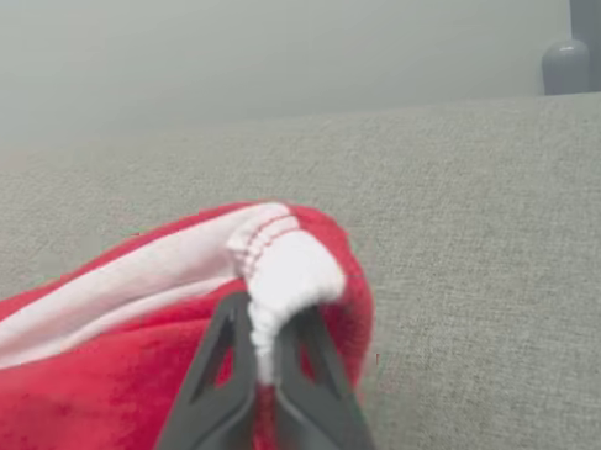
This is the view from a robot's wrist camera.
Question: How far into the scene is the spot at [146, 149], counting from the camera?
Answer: 16.0 inches.

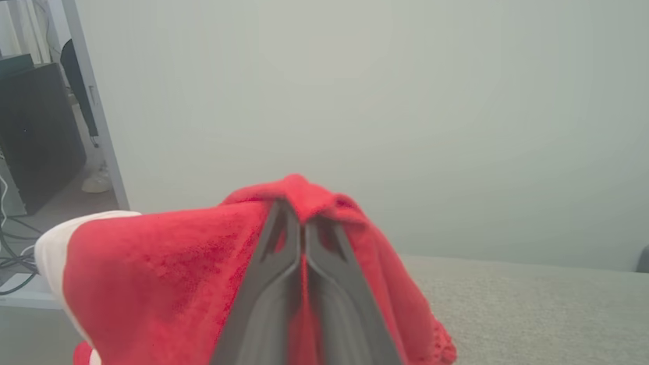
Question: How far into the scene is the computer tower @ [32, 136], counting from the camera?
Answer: 46.4 inches.

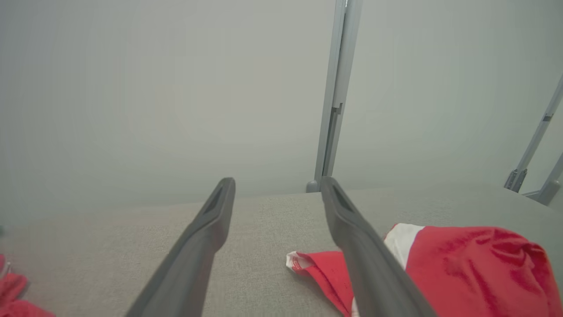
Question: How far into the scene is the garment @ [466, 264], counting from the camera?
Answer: 7.7 inches.

